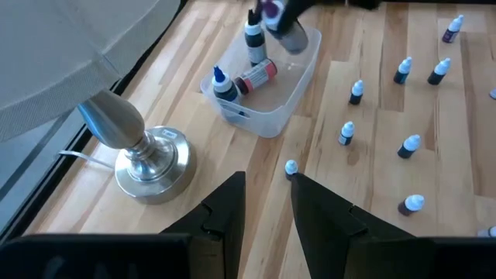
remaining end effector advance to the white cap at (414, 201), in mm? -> 168 millimetres
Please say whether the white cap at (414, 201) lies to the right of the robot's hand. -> yes
